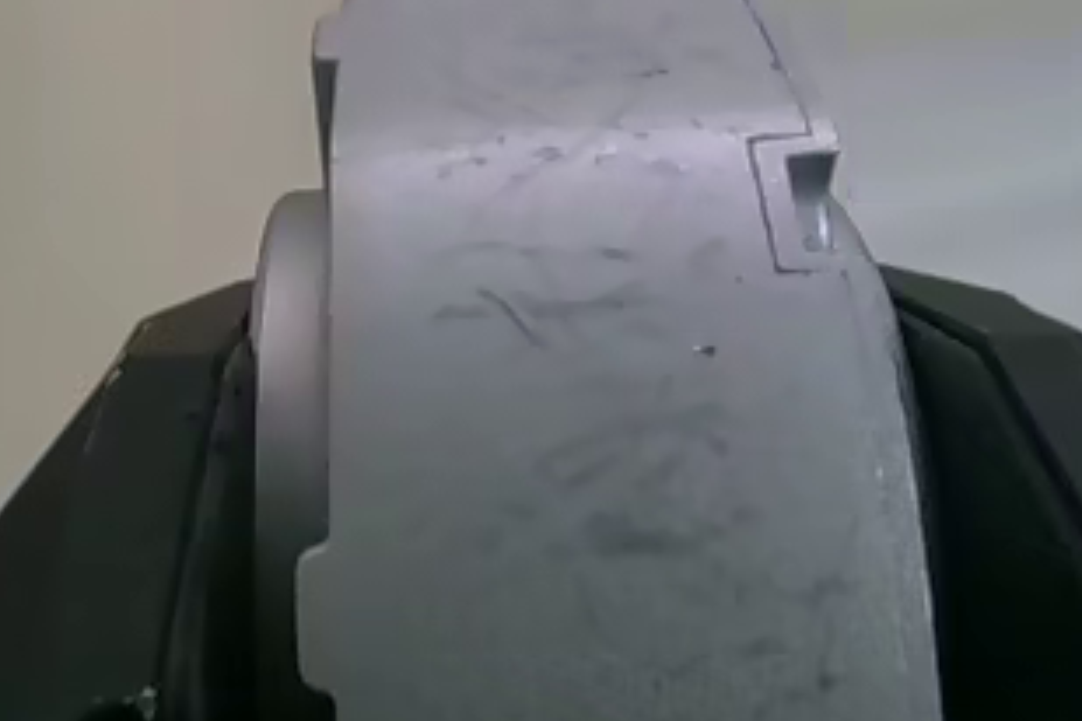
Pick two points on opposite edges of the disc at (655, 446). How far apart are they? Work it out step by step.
Actual size ≈ 2.9 cm
Opposite edges: (331, 478), (910, 422)
Apparent size = √((910 - 331)² + (478 - 422)²) = 582 px
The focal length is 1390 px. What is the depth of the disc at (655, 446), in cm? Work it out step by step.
Distance = focal length × actual size / apparent size = 1390 × 2.9 / 582 = 6.9 cm
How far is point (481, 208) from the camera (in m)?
0.08
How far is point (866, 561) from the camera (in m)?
0.07
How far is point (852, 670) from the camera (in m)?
0.06
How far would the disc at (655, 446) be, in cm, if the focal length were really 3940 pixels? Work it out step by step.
Distance = focal length × actual size / apparent size = 3940 × 2.9 / 582 = 19.6 cm
